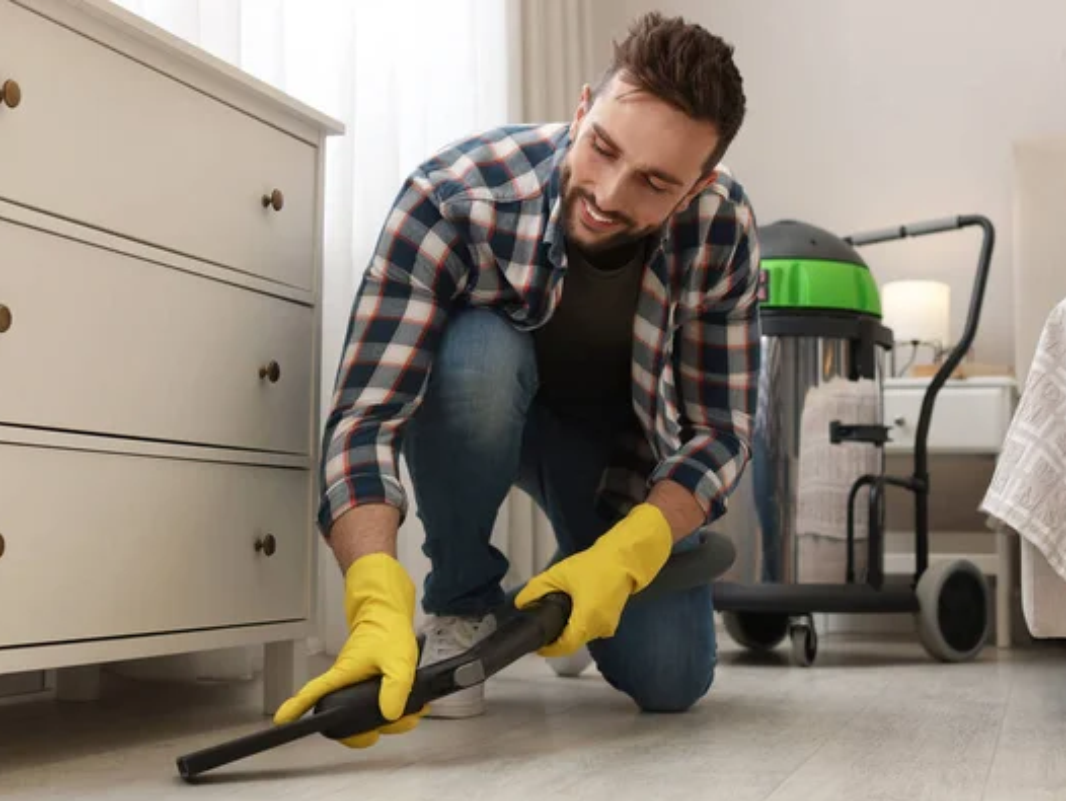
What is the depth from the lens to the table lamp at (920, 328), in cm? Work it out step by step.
Opposite edges: (904, 279), (904, 375)
True size across the view ~ 21.5 cm
Size in the image = 375 - 279 = 96 px
Focal length ~ 1460 px
Depth = focal length * true size / size in the image = 1460 * 21.5 / 96 = 327.0 cm
